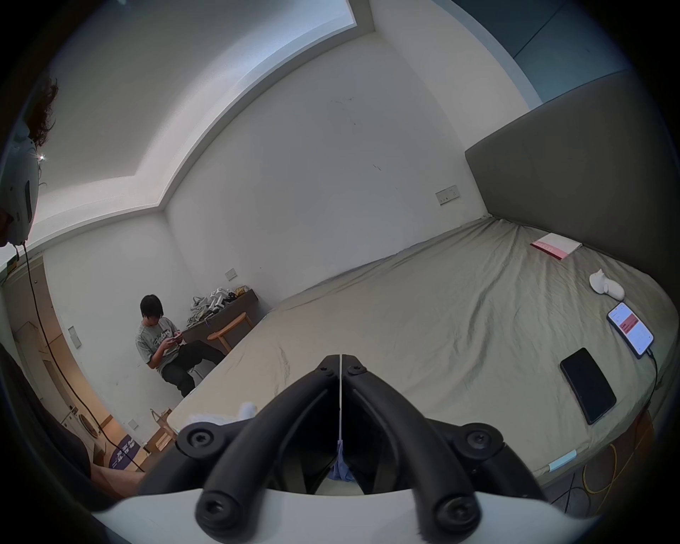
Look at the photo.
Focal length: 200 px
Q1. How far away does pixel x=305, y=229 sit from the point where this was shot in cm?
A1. 163 cm, roughly.

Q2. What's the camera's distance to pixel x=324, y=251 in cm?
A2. Approximately 166 cm.

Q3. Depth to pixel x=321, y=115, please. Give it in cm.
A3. The depth is 127 cm.

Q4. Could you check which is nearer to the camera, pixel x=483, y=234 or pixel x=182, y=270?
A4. Pretty sure it's pixel x=483, y=234.

